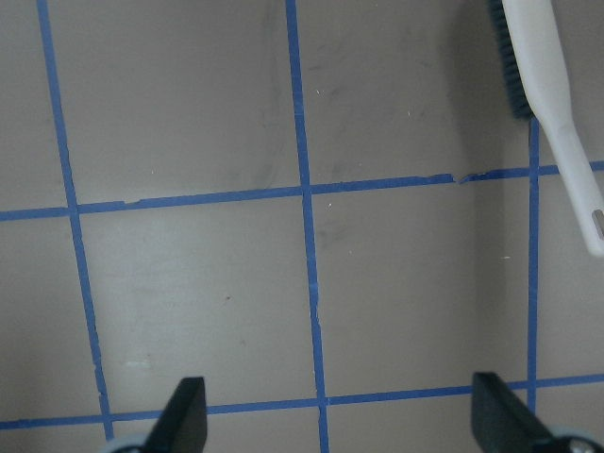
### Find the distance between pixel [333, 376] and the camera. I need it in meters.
approximately 0.492 m

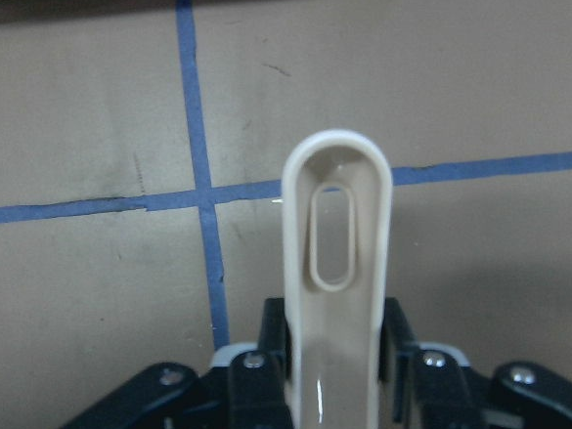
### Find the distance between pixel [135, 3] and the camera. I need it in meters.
approximately 0.274 m

